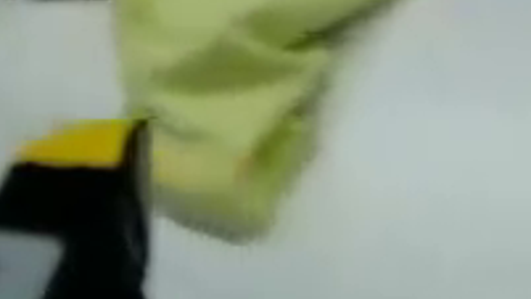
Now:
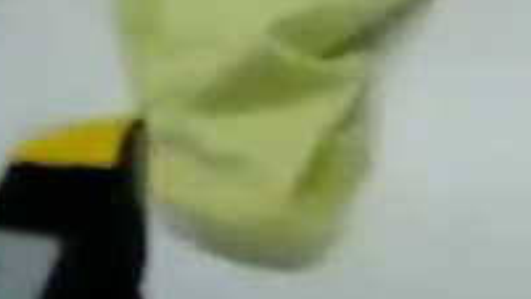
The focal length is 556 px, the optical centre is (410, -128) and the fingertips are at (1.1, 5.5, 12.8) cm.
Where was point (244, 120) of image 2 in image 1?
[209, 101]
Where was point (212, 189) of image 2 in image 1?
[179, 161]
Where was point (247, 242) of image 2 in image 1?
[200, 211]
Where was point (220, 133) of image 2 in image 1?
[189, 111]
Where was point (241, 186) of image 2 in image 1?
[201, 160]
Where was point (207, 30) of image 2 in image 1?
[192, 22]
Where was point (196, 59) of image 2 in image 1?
[176, 45]
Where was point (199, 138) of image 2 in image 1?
[170, 115]
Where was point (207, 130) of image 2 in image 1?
[178, 108]
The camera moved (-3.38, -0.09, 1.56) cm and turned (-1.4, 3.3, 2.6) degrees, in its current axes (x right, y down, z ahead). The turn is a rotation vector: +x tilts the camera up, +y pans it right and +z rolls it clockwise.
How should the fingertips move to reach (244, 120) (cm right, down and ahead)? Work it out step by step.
Match in image 1: (209, 101)
Lens distortion: too large to triangulate
Depth by eye ≈ 23.3 cm
Right of the camera ≈ -7.8 cm
Down from the camera ≈ 11.6 cm
Offset = (right, down, depth) - fingertips = (-7.8, 11.6, 23.3) - (1.1, 5.5, 12.8) = (-8.9, 6.1, 10.5) cm
Is that point where the fingertips would close? no
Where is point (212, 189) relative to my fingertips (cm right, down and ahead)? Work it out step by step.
Match in image 1: (179, 161)
Lens distortion: too large to triangulate
Depth by eye ≈ 21.3 cm
Right of the camera ≈ -9.1 cm
Down from the camera ≈ 14.5 cm
Offset = (right, down, depth) - fingertips = (-9.1, 14.5, 21.3) - (1.1, 5.5, 12.8) = (-10.2, 9.0, 8.5) cm
Is that point where the fingertips would close? no
